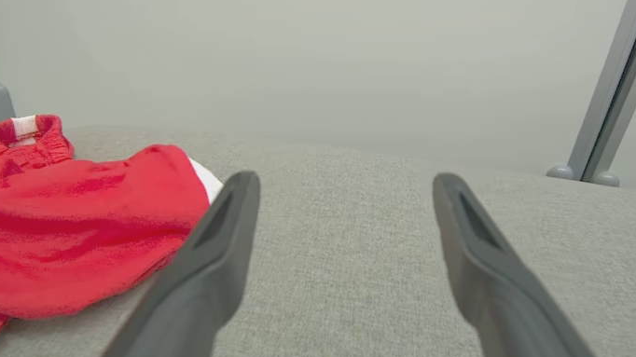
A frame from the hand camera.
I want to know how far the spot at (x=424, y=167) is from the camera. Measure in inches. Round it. 16 inches.
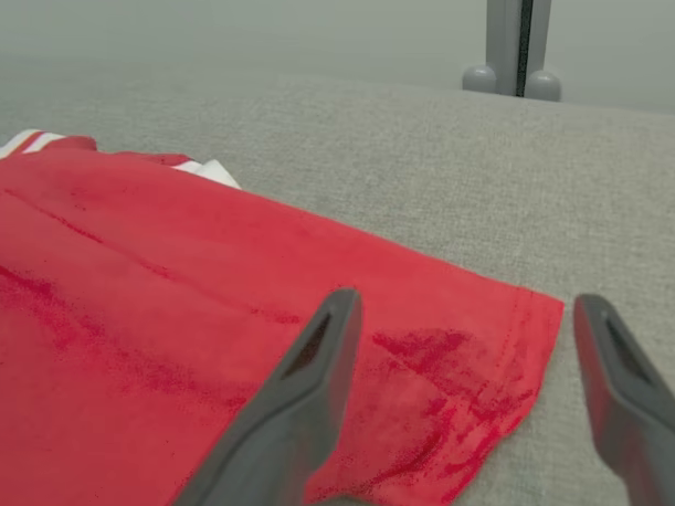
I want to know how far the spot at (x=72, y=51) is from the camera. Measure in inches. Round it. 31 inches.
